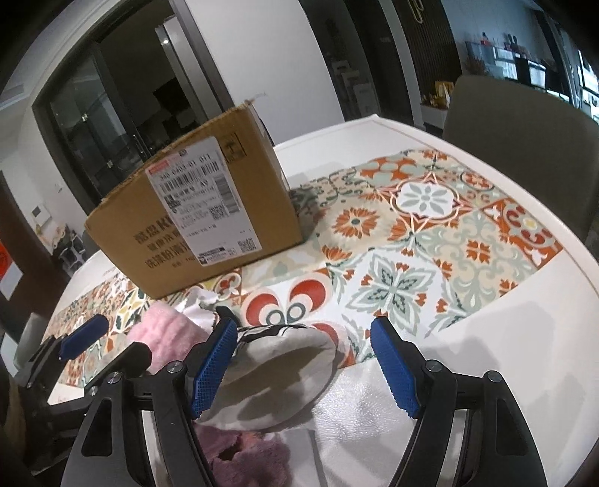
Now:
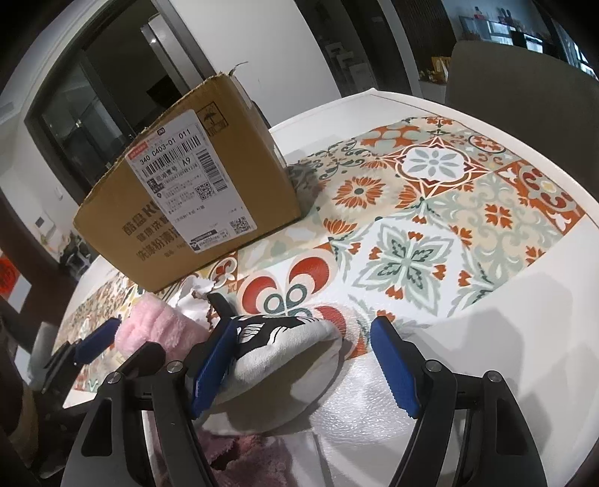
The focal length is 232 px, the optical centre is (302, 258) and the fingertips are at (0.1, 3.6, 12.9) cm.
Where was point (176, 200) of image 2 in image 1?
[190, 217]
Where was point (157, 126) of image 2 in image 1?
[179, 147]
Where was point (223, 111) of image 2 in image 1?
[242, 142]
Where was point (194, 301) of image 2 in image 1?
[200, 311]
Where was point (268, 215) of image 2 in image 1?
[273, 238]
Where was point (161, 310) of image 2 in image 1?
[175, 317]
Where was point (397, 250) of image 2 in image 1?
[386, 278]
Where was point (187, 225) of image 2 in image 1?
[198, 241]
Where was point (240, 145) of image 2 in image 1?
[255, 174]
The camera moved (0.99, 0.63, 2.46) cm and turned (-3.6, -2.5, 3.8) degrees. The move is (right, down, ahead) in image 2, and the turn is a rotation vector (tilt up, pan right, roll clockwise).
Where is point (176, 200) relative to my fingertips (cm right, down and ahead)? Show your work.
In image 1: (190, 217)
Lens distortion: too large to triangulate
Depth ≈ 17.5 cm
Right of the camera ≈ -11.0 cm
Down from the camera ≈ -5.0 cm
From the fingertips = (right, down, depth) − fingertips = (-11.0, -5.0, 17.5) − (0.1, 3.6, 12.9) = (-11.1, -8.6, 4.6) cm
Between the fingers? no
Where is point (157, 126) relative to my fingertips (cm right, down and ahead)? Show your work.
In image 1: (179, 147)
Lens distortion: too large to triangulate
Depth ≈ 12.6 cm
Right of the camera ≈ -10.9 cm
Down from the camera ≈ -9.8 cm
From the fingertips = (right, down, depth) − fingertips = (-10.9, -9.8, 12.6) − (0.1, 3.6, 12.9) = (-11.0, -13.4, -0.3) cm
Between the fingers? no
